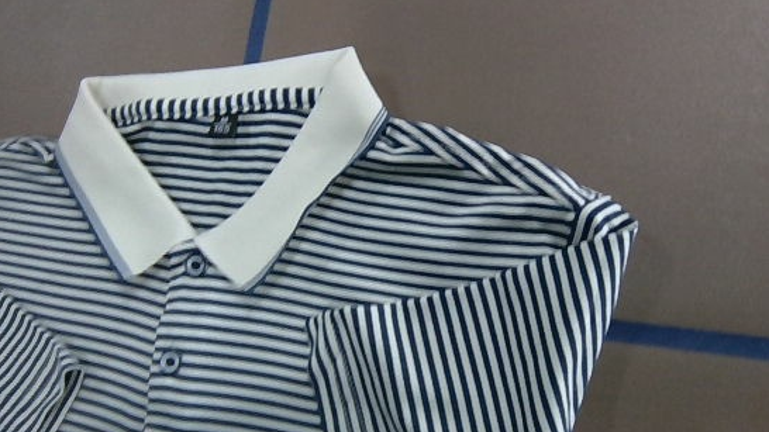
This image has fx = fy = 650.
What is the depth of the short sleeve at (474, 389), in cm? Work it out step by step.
Physical span: about 12.2 cm
Edge pixels: (312, 362), (577, 407)
Apparent span = sqrt((577 - 312)^2 + (407 - 362)^2) = 269 px
Depth = focal length * physical span / apparent span = 650 * 12.2 / 269 = 29.5 cm
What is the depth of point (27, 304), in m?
0.352
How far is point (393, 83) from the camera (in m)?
0.337
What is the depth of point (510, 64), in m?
0.325
